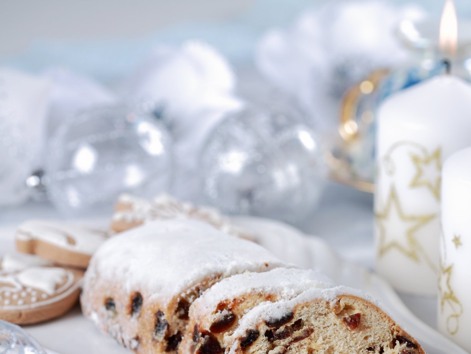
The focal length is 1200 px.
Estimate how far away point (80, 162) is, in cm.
68.3
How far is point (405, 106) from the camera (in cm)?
59.6
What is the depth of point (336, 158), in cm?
77.3
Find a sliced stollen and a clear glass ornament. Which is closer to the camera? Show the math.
Sliced stollen: pixel (311, 346), depth ≈ 48.4 cm
Clear glass ornament: pixel (107, 158), depth ≈ 68.9 cm
Compare the depths: 48.4 < 68.9
Answer: sliced stollen
